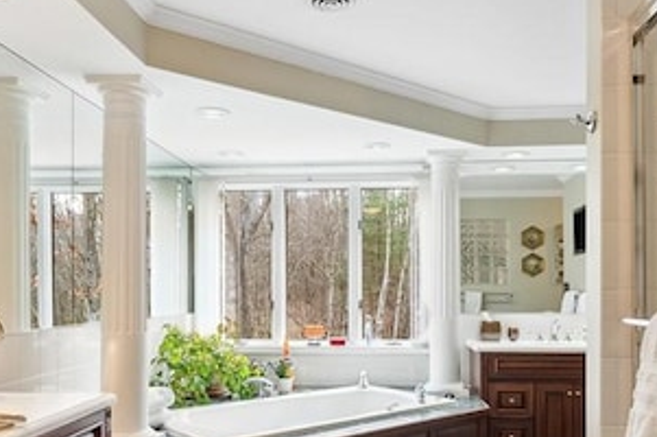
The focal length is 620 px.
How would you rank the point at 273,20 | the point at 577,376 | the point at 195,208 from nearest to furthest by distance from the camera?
the point at 273,20, the point at 577,376, the point at 195,208

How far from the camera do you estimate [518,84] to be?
3825 mm

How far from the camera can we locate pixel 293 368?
4781mm

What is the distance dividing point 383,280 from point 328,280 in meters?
0.46

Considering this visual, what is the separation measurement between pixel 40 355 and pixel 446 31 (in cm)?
243

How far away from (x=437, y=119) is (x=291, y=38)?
1.35 m

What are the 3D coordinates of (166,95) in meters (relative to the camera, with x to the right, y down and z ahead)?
(-0.81, -0.61, 3.19)

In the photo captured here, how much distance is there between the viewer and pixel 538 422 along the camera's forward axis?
422 centimetres

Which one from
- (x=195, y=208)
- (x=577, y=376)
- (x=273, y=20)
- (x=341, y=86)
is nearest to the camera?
(x=273, y=20)

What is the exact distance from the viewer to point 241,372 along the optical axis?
14.2 feet

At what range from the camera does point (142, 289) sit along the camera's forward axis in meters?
3.01

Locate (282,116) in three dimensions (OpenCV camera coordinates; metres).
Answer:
(-0.26, -0.57, 3.58)

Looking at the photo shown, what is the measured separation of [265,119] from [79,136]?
1.00m

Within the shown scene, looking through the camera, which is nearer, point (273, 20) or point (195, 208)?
point (273, 20)

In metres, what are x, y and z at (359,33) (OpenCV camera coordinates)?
(0.15, -0.88, 3.06)

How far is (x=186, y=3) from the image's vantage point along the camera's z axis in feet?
8.99

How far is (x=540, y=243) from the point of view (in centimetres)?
520

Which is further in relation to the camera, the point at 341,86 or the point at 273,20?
the point at 341,86

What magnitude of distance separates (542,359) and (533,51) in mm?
2151

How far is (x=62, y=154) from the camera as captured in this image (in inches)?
120

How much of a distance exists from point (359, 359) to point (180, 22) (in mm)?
3045

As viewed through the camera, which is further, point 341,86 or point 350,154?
point 350,154

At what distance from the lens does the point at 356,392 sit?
4441 mm
